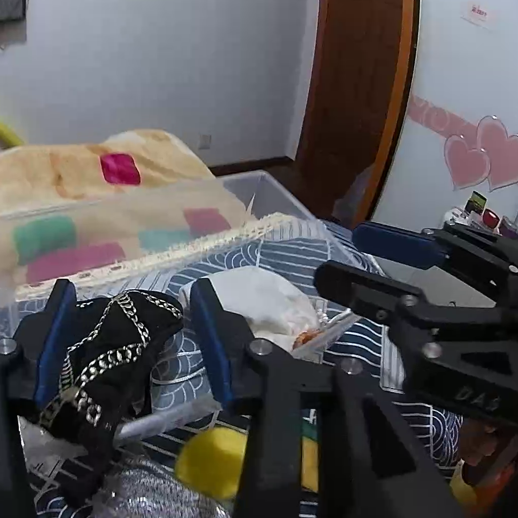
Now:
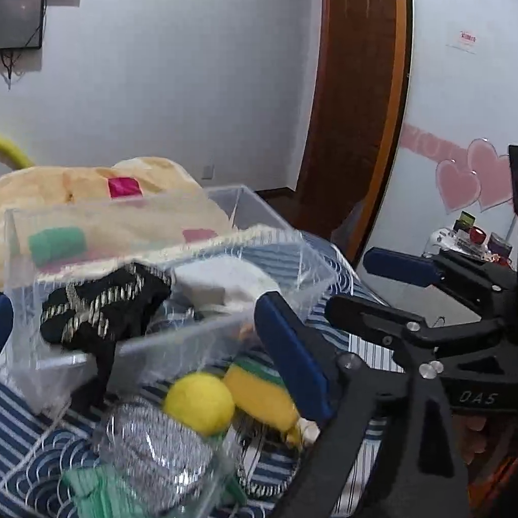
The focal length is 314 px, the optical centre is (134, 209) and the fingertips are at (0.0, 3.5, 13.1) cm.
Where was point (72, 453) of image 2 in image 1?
[71, 516]
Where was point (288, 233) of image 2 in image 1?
[311, 224]
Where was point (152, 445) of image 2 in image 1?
out of view
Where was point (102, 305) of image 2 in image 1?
[92, 377]
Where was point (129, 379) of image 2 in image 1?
[134, 442]
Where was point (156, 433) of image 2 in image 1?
[168, 510]
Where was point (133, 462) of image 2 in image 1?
out of view
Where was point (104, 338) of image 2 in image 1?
[95, 425]
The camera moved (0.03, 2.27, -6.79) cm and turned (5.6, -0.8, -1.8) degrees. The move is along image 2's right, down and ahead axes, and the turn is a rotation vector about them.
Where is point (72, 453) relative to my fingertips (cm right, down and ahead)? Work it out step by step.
Match in image 1: (71, 516)
Lens distortion: too large to triangulate
Estimated depth ≈ 16.3 cm
Right of the camera ≈ -4.2 cm
Down from the camera ≈ 16.7 cm
From the fingertips = (right, down, depth) − fingertips = (-4.2, 16.7, 16.3) − (0.0, 3.5, 13.1) = (-4.2, 13.2, 3.2) cm
Between the fingers? no
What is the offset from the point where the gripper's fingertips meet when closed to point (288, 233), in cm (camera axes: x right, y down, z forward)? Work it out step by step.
Match in image 1: (311, 224)
Lens distortion: too large to triangulate
Estimated depth ≈ 27.5 cm
Right of the camera ≈ 14.8 cm
Down from the camera ≈ 2.4 cm
From the fingertips = (right, down, depth) − fingertips = (14.8, 2.4, 27.5) − (0.0, 3.5, 13.1) = (14.8, -1.1, 14.4) cm
Between the fingers? no
